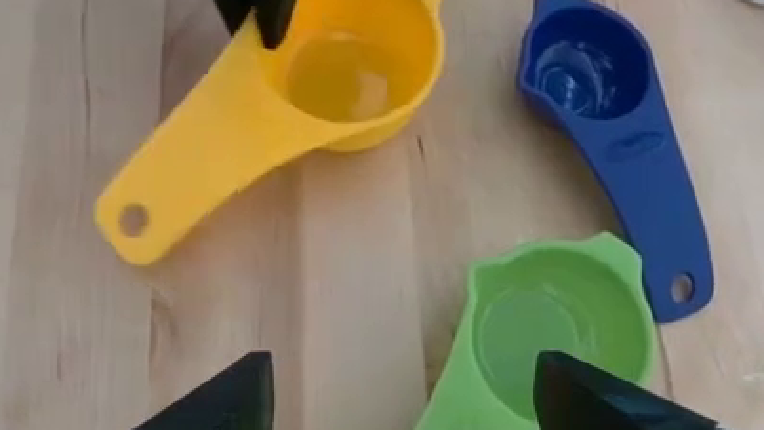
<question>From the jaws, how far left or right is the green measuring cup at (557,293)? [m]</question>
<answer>right 0.058 meters</answer>
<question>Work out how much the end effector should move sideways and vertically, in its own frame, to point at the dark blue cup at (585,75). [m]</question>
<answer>right 0.083 meters and up 0.041 meters</answer>
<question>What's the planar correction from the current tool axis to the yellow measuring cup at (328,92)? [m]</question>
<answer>left 0.022 meters and up 0.036 meters</answer>
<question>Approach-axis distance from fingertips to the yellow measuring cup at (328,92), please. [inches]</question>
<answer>about 5.8 inches</answer>
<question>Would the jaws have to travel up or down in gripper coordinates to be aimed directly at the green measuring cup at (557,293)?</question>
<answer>down</answer>
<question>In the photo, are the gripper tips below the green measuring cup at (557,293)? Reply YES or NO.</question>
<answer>YES</answer>
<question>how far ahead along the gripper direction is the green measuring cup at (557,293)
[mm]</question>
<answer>about 100 millimeters</answer>
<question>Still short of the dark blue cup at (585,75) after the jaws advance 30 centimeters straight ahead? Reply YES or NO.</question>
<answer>NO</answer>
